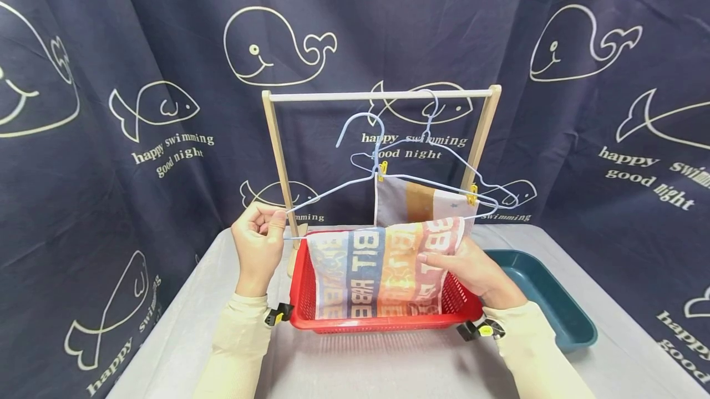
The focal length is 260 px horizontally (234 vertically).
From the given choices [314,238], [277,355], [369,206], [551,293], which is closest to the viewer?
[314,238]

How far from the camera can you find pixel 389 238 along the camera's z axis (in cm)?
42.2

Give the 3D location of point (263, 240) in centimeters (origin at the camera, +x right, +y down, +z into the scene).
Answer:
(-11.7, 6.3, 35.9)

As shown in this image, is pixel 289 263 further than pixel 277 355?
Yes

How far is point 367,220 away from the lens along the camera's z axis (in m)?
0.834

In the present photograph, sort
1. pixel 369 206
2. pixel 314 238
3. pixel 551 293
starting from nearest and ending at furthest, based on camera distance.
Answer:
pixel 314 238 < pixel 551 293 < pixel 369 206

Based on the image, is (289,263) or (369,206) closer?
(289,263)

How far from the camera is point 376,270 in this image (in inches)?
17.99

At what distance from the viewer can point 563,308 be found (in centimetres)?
53.3

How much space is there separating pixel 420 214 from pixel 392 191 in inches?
3.73

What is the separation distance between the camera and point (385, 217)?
2.330 feet

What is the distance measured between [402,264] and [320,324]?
0.595ft

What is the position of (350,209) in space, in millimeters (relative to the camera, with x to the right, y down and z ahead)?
(4, 34, 795)

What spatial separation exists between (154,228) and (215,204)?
0.208m

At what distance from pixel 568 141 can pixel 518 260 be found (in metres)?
0.353

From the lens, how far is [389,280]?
46.4 centimetres

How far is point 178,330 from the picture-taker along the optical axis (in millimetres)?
535

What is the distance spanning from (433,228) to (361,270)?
0.482 ft

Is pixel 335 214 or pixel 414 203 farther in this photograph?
pixel 335 214

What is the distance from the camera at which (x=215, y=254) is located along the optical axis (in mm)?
728

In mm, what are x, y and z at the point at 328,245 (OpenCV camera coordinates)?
(-34, 85, 425)

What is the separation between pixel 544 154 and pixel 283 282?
0.754 m

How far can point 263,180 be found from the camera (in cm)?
73.7
